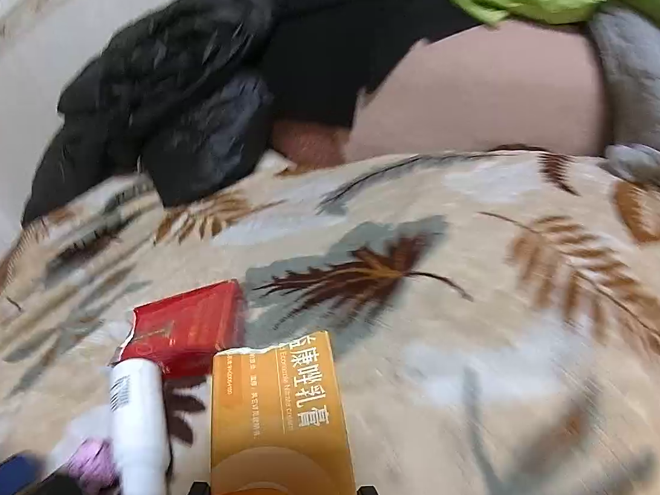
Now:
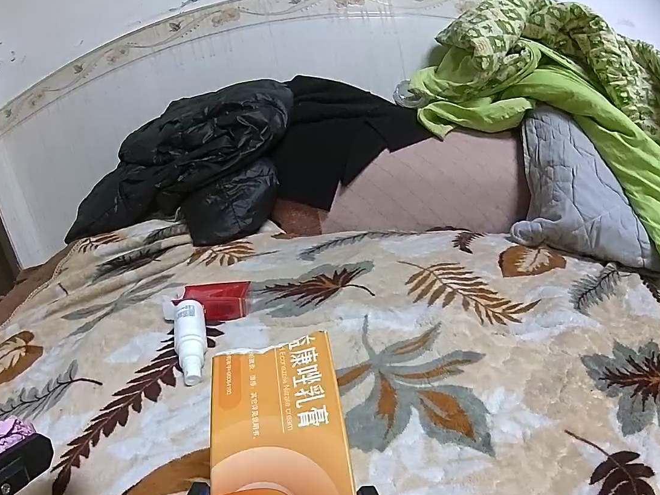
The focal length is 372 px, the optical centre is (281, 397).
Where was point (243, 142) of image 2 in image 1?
[209, 55]
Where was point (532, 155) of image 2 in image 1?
[619, 60]
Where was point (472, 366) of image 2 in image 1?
[646, 488]
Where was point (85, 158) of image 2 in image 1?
[34, 122]
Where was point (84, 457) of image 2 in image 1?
out of view
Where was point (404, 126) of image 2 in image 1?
[439, 11]
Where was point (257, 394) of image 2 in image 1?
moved
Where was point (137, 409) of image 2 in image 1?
out of view
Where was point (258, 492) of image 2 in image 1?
moved
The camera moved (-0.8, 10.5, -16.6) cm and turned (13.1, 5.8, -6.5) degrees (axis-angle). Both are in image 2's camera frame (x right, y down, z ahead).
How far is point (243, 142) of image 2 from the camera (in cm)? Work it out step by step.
In image 1: (209, 55)
Lens distortion: too large to triangulate
Estimated depth ~ 51.9 cm
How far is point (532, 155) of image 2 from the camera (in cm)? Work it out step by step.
In image 1: (619, 60)
Lens distortion: too large to triangulate
Estimated depth ~ 43.0 cm
